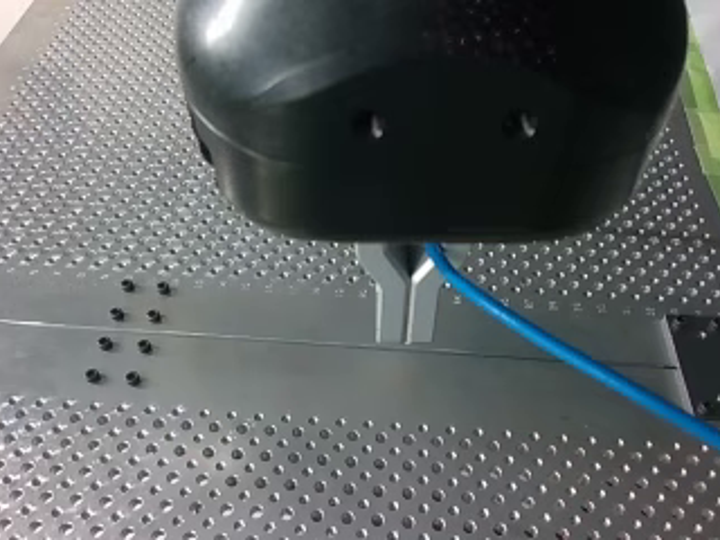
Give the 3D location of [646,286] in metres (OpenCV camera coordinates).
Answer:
(0.246, 0.015, 0.590)

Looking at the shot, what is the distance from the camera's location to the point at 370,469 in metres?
0.468

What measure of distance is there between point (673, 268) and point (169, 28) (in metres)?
0.645

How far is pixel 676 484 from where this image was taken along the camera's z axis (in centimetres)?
46.7

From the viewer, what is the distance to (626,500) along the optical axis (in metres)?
0.459

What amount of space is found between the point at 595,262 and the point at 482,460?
0.742 feet

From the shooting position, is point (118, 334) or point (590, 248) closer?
point (118, 334)

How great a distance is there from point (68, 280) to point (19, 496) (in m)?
0.190

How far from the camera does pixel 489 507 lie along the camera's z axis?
45.3cm

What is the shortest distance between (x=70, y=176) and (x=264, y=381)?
1.023 feet

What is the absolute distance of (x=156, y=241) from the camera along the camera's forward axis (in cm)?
61.1

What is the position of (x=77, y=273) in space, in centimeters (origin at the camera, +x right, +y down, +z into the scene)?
(-24.0, 0.3, 58.3)

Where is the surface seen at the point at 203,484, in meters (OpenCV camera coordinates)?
(-0.106, 0.146, 0.462)

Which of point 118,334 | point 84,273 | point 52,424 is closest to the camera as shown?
point 52,424

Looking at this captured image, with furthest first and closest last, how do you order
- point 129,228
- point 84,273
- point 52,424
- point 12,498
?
point 129,228 > point 84,273 > point 52,424 > point 12,498

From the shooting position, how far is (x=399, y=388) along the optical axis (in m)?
0.513

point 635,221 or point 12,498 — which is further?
point 635,221

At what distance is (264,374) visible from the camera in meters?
0.518

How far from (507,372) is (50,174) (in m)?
0.470

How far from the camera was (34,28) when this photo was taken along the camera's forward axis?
2.787 ft

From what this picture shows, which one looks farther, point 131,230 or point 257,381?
point 131,230

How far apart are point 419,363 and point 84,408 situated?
25.1 centimetres

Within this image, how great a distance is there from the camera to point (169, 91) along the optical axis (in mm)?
767
